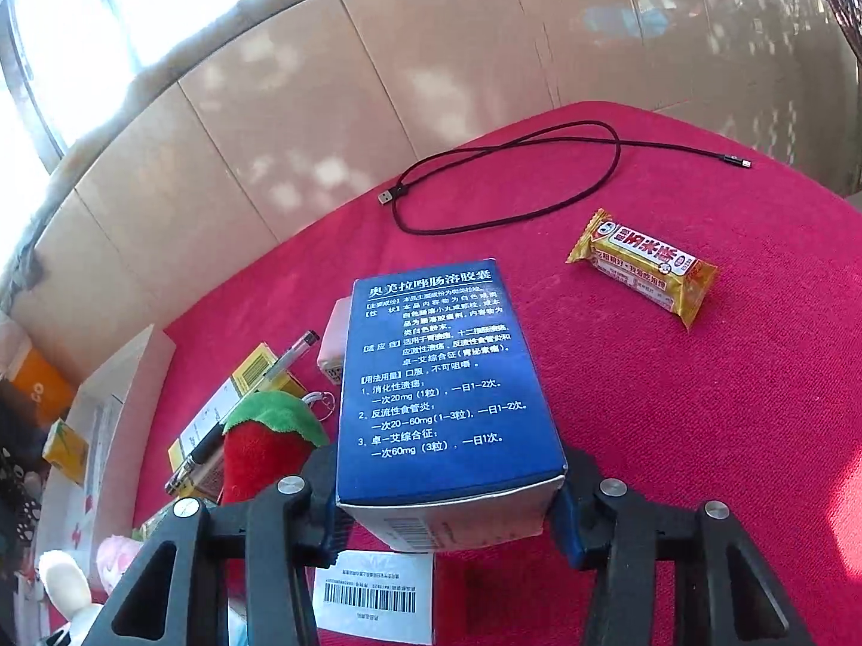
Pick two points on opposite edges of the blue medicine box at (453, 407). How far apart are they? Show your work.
Actual size ≈ 5.0 cm
Opposite edges: (338, 427), (542, 392)
Apparent size = √((542 - 338)² + (427 - 392)²) = 207 px
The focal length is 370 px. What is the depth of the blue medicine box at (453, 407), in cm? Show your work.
Depth = focal length · actual size / apparent size = 370 · 5.0 / 207 = 8.9 cm
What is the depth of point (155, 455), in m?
0.239
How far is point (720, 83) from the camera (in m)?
0.431
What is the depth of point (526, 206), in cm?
26.6
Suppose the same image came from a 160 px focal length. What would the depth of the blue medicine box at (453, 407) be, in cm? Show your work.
Depth = focal length · actual size / apparent size = 160 · 5.0 / 207 = 3.9 cm
